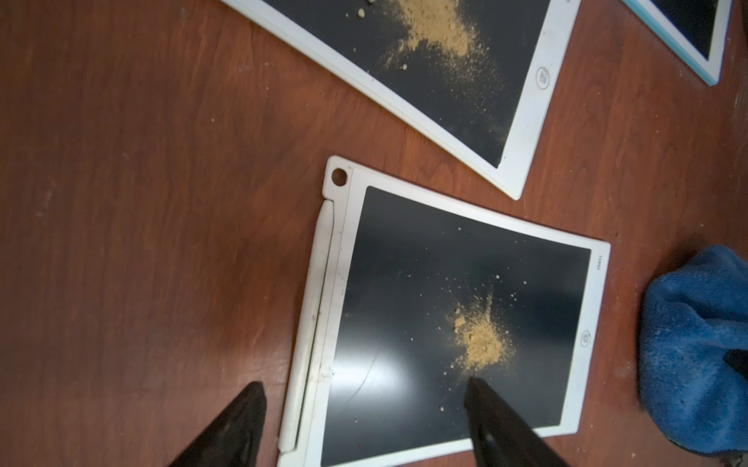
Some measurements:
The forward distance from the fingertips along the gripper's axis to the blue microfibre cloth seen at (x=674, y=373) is 9 centimetres.
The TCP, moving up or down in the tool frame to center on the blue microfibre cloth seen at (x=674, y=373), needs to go 11 centimetres down.
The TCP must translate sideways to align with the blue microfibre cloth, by 27 centimetres to the right.
